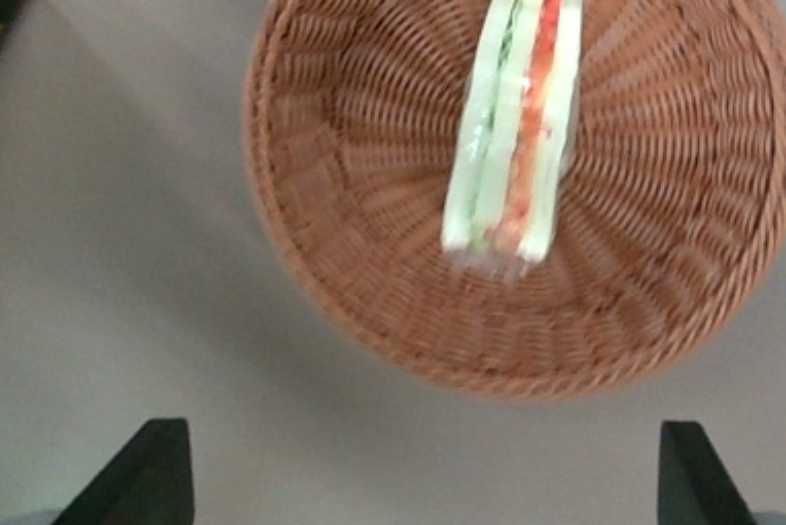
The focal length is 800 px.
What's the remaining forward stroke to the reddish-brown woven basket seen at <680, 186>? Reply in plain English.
The along-axis distance from the fingertips to the reddish-brown woven basket seen at <680, 186> works out to 29.2 cm.
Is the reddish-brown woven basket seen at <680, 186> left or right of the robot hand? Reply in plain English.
For alignment with the reddish-brown woven basket seen at <680, 186>, the direction of travel is right.
